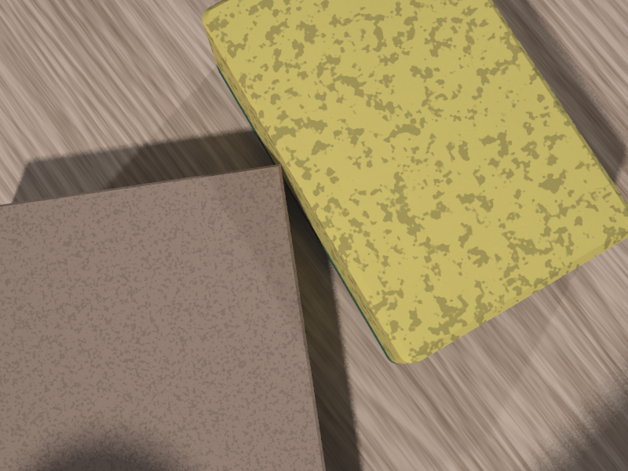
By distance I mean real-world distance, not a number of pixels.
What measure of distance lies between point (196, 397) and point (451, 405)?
7.6cm

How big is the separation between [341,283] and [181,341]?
5.3 cm

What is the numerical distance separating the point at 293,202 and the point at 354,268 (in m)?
0.047

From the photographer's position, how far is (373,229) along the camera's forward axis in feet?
0.631

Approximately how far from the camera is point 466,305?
0.620 ft

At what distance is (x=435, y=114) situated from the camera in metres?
0.198

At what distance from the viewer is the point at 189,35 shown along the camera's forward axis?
0.241m

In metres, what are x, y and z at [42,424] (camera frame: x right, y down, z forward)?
(-0.071, 0.049, 0.196)

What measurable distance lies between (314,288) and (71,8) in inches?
4.75

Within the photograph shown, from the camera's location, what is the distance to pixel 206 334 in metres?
0.200

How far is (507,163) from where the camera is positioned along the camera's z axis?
0.195 metres

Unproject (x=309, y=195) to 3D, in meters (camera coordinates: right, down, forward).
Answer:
(-0.001, -0.011, 0.195)

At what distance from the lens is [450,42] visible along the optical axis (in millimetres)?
201

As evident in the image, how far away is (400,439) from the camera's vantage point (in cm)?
21.9

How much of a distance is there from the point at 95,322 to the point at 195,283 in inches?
1.13

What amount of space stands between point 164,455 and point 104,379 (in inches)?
1.00

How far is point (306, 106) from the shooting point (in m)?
0.198

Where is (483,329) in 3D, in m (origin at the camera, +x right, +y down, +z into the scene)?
(0.051, 0.028, 0.224)
